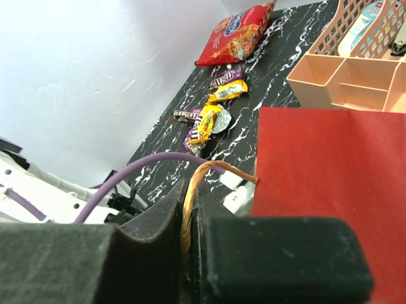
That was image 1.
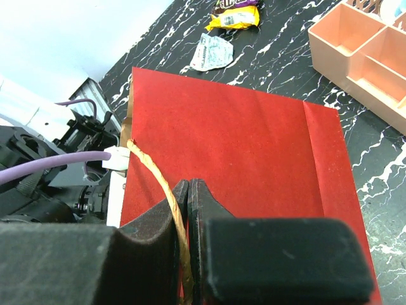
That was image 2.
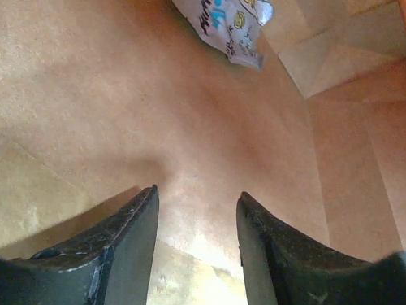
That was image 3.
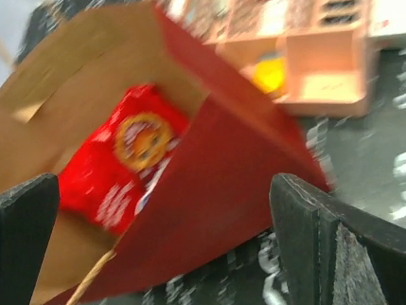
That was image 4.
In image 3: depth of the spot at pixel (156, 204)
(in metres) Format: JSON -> {"value_m": 0.148}
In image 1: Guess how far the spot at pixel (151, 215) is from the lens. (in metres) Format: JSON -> {"value_m": 0.087}
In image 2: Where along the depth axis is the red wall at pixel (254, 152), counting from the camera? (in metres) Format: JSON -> {"value_m": 0.226}
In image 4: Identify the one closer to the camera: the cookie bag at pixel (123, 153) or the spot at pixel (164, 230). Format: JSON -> {"value": "spot at pixel (164, 230)"}
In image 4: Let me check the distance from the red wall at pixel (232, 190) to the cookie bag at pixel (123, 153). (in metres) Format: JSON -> {"value_m": 0.171}
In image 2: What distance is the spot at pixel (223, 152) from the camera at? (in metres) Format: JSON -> {"value_m": 0.210}
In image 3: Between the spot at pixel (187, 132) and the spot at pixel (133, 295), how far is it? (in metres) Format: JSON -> {"value_m": 0.113}
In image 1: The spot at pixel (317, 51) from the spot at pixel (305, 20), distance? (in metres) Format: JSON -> {"value_m": 0.253}
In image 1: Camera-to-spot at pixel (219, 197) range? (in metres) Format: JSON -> {"value_m": 0.529}
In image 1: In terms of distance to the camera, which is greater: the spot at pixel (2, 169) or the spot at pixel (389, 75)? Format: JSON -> {"value": "spot at pixel (389, 75)"}
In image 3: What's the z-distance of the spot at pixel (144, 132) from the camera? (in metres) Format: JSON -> {"value_m": 0.171}
